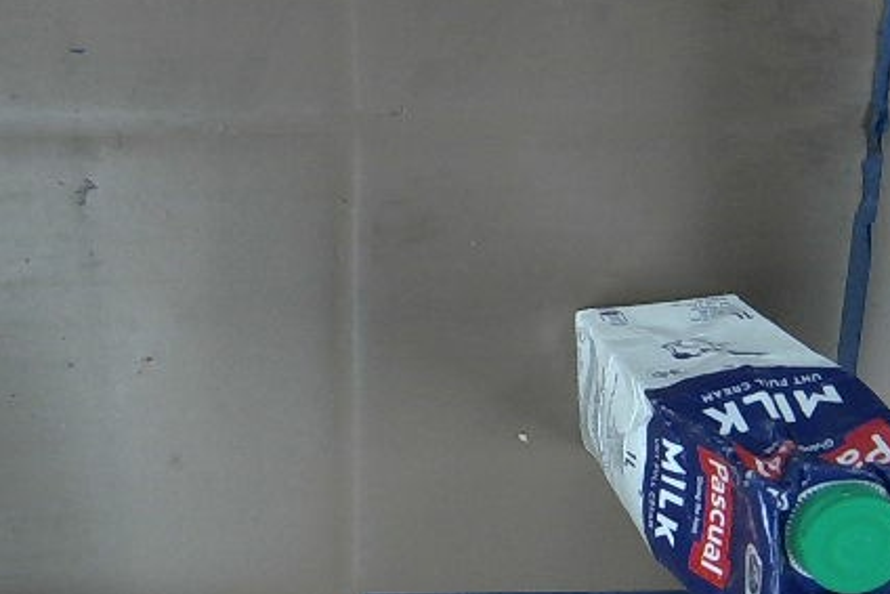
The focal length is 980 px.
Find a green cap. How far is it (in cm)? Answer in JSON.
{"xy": [853, 542], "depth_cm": 27.4}
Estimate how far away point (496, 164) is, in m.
0.432
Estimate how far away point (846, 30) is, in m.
0.417
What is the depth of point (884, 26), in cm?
41.7
